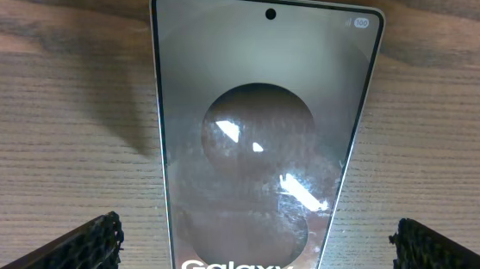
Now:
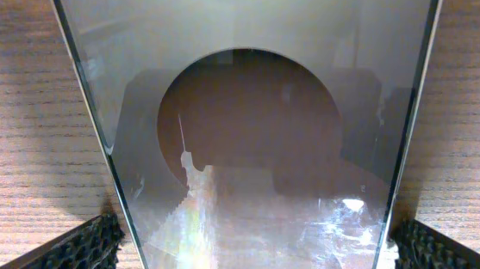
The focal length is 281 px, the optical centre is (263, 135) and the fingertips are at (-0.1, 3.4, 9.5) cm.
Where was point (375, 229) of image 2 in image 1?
[330, 199]
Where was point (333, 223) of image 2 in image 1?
[304, 194]
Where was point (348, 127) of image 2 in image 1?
[316, 133]
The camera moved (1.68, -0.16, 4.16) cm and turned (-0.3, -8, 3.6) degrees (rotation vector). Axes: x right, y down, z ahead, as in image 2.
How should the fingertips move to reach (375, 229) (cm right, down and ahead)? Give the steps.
Same point in image 1: (330, 199)
Lens distortion: small
Corrected for the turn = (330, 199) rotated by (0.3, 8, -3.6) degrees = (377, 195)
Parallax in y = 195 - 229 = -34 px
Pixels from centre = 195 - 135 = 60 px
Depth = (focal length × move down - pixels from centre × move ahead) / parallax = (281 × (-0.16) - 60 × 4.16) / (-34) = (-44.96 - 249.6) / (-34) = -294.56 / (-34) = 8.7 cm
Right of the camera = (x - centre x) × depth / focal length = (375 - 263) × 8.7 / 281 = 3.5 cm
Down from the camera = (y - centre y) × depth / focal length = (229 - 135) × 8.7 / 281 = 2.9 cm
From the fingertips = (right, down, depth) - fingertips = (3.5, 2.9, 8.7) - (-0.1, 3.4, 9.5) = (3.6, -0.5, -0.8) cm
Between the fingers? maybe
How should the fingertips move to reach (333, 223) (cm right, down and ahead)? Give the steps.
Same point in image 1: (304, 194)
Lens distortion: small
Corrected for the turn = (304, 194) rotated by (0.3, 8, -3.6) degrees = (349, 190)
Parallax in y = 190 - 223 = -33 px
Pixels from centre = 190 - 135 = 55 px
Depth = (focal length × move down - pixels from centre × move ahead) / parallax = (281 × (-0.16) - 55 × 4.16) / (-33) = (-44.96 - 228.8) / (-33) = -273.76 / (-33) = 8.3 cm
Right of the camera = (x - centre x) × depth / focal length = (333 - 263) × 8.3 / 281 = 2.1 cm
Down from the camera = (y - centre y) × depth / focal length = (223 - 135) × 8.3 / 281 = 2.6 cm
From the fingertips = (right, down, depth) - fingertips = (2.1, 2.6, 8.3) - (-0.1, 3.4, 9.5) = (2.2, -0.8, -1.2) cm
Between the fingers? maybe
